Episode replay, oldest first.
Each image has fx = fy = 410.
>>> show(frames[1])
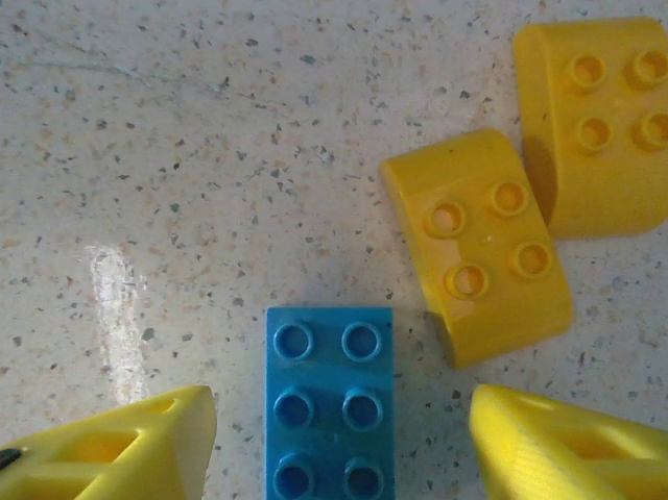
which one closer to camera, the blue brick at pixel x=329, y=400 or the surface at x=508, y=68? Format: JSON {"value": "blue brick at pixel x=329, y=400"}
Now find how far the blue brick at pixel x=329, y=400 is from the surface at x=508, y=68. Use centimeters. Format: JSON {"value_cm": 11.0}
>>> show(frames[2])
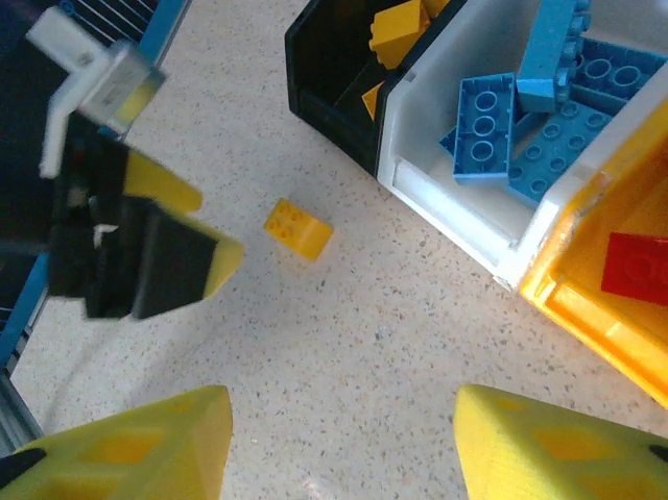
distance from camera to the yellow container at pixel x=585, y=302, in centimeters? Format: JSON {"value_cm": 19.5}
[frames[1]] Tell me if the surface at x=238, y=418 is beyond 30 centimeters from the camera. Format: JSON {"value": false}
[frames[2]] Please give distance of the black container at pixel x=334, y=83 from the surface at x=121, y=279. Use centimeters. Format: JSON {"value_cm": 24.7}
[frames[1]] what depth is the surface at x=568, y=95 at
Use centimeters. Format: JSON {"value_cm": 10.3}
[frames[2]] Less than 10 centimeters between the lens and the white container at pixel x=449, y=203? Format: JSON {"value": false}
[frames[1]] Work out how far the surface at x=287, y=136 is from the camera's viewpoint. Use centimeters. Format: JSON {"value_cm": 12.4}
